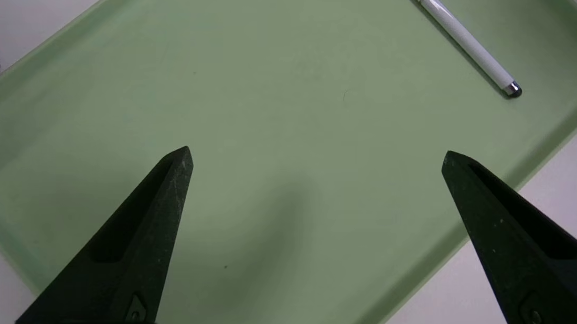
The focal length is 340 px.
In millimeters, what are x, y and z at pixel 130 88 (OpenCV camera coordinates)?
(-103, -47, 220)

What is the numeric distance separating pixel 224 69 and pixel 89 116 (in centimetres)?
9.2

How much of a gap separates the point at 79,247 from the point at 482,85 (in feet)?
0.921

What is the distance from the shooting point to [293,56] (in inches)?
8.93

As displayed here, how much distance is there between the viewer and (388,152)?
219 millimetres

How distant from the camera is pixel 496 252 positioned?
0.290ft

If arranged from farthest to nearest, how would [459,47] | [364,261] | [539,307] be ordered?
[459,47] → [364,261] → [539,307]

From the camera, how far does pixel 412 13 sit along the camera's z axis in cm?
23.3

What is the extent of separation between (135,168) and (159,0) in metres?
0.114

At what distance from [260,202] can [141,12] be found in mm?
150

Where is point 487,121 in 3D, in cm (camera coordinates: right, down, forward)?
(13.2, -2.7, 22.4)

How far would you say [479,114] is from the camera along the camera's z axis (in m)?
0.225

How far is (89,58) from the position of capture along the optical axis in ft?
0.730

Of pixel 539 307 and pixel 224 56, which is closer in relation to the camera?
pixel 539 307

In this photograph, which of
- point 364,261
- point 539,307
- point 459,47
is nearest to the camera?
point 539,307

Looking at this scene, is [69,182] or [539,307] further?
[69,182]

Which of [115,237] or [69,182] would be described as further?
[69,182]

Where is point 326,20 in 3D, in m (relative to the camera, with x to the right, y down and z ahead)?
(0.026, -0.096, 0.231)

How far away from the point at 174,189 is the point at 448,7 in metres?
0.229

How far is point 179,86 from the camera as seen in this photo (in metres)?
0.222

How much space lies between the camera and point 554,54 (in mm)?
232

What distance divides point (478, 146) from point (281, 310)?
16.5cm

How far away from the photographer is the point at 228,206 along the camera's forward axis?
0.212m
